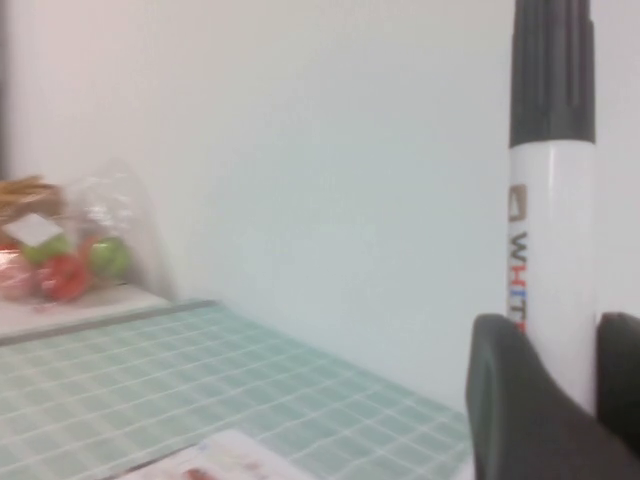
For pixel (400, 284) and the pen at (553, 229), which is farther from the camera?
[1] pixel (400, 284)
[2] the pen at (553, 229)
1
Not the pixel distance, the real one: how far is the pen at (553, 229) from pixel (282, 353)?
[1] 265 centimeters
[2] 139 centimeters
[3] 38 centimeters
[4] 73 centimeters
4
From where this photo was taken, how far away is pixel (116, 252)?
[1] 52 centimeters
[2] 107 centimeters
2
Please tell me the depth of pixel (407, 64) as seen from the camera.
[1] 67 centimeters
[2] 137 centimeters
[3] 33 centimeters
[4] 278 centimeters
1
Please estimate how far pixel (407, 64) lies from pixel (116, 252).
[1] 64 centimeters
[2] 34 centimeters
1
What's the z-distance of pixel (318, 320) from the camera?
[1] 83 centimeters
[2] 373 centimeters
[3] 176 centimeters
1
